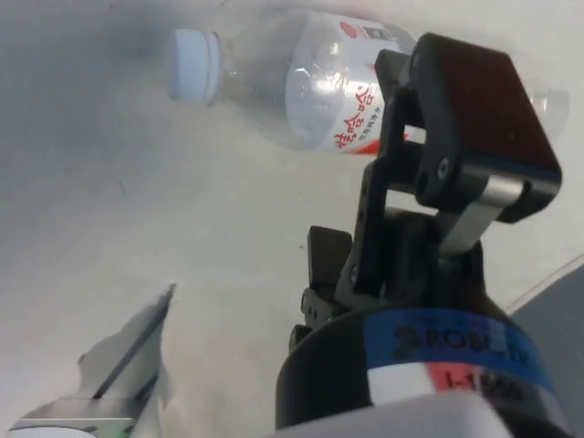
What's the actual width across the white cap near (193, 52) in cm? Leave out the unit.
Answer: 2.5
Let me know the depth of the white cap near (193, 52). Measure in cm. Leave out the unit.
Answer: 24.4
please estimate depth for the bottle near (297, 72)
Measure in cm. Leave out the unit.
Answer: 25.3
